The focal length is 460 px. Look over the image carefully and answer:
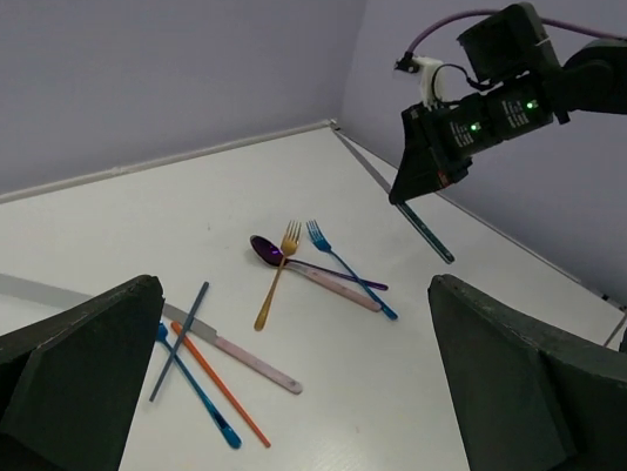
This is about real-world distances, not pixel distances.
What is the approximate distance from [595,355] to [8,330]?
572 millimetres

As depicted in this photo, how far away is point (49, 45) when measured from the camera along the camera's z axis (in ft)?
2.06

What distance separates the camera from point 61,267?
1.933ft

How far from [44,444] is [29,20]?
0.68 meters

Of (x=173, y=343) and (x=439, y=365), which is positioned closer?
(x=173, y=343)

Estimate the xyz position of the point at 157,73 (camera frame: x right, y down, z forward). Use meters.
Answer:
(-0.260, -0.271, 0.761)

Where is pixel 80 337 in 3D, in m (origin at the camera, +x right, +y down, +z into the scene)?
(-0.051, 0.022, 0.100)

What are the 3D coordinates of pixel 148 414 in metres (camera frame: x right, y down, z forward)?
(-0.166, 0.179, 0.459)

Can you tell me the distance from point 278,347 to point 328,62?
2.281 ft

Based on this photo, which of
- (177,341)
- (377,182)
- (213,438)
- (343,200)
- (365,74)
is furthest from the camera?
(365,74)

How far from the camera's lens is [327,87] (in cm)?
105.8

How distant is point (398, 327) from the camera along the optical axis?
61.9cm

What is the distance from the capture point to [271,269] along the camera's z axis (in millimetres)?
659

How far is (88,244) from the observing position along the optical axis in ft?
2.06

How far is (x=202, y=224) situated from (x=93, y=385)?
62.0cm

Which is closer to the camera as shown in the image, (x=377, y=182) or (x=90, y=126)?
(x=90, y=126)

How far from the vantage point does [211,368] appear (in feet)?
1.69

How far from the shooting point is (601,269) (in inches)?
31.25

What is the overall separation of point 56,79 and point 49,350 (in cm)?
70.4

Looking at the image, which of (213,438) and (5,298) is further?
(5,298)

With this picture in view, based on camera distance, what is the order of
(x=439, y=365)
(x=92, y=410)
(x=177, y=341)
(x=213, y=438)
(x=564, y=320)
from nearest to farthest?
1. (x=92, y=410)
2. (x=213, y=438)
3. (x=177, y=341)
4. (x=439, y=365)
5. (x=564, y=320)

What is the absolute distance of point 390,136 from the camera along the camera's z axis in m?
1.04

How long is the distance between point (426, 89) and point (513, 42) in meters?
0.10
